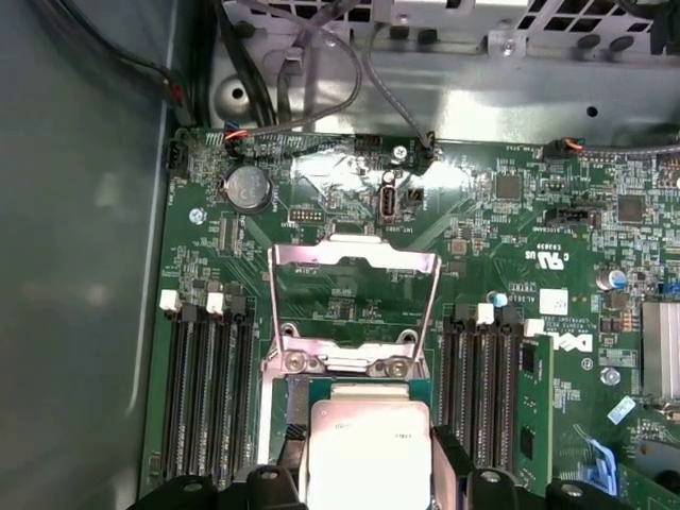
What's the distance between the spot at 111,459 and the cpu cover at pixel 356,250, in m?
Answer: 0.133 m
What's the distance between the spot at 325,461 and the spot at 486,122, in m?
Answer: 0.177 m
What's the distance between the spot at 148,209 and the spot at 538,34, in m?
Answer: 0.212 m
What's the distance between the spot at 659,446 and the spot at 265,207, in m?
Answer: 0.187 m
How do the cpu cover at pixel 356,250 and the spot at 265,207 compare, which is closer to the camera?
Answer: The cpu cover at pixel 356,250
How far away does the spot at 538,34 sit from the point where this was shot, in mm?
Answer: 214 mm
